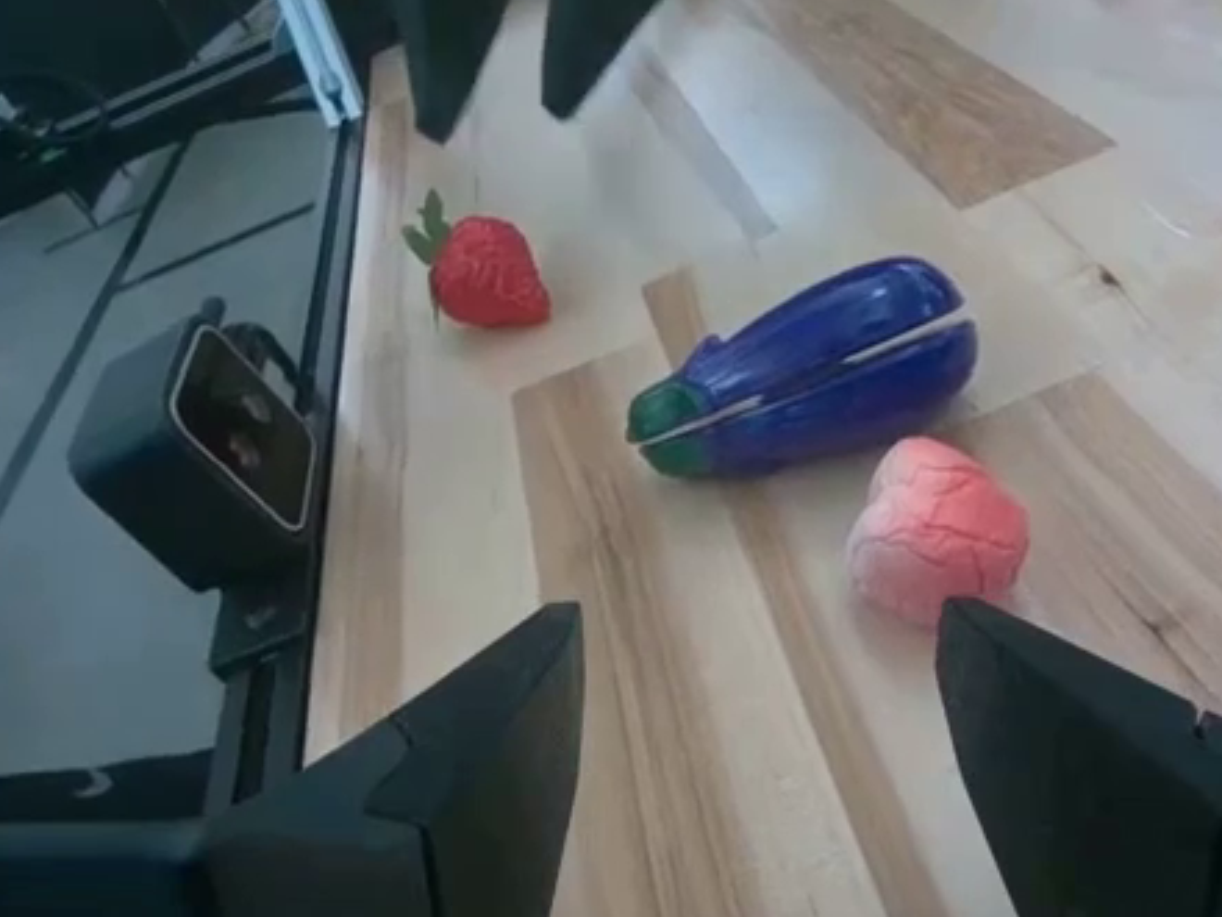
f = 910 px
Checking: how far is the purple-blue eggplant at 837,373 from my camera right now? Roughly is fine.
=> 176 millimeters
Compared to 10 millimeters, is the purple-blue eggplant at 837,373 wider? Reply YES or NO.
=> YES
how long the purple-blue eggplant at 837,373 is? Roughly is fine.
=> 69 millimeters
For the lumpy pink fruit at 937,540, is its width over 50 millimeters? Reply YES or NO.
=> NO
Compare the depth of the strawberry at 487,287 and the lumpy pink fruit at 937,540; which is closer to the camera?
=> the lumpy pink fruit
